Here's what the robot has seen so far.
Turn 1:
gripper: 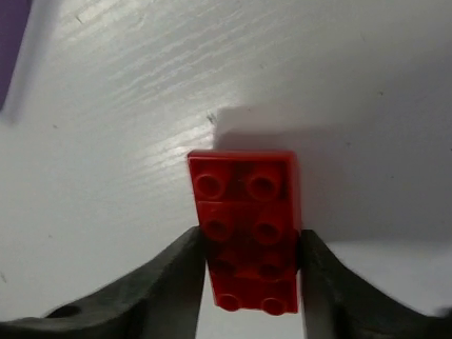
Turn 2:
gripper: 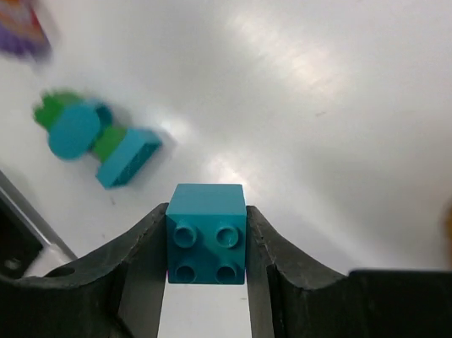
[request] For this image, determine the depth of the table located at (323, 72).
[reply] The camera is 10.5 in from the table located at (323, 72).
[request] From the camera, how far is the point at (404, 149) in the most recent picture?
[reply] Depth: 10.0 in.
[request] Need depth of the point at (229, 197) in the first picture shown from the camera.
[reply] Maybe 5.1 in.
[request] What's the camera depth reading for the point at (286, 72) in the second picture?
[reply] The depth is 10.9 in.
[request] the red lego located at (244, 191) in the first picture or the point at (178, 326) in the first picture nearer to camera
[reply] Should be the point at (178, 326) in the first picture.
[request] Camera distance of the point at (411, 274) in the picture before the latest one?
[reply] 5.8 in from the camera.
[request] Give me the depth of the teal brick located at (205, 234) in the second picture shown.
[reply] Approximately 5.1 in.
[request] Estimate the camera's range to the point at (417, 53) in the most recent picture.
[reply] 9.7 in or so.
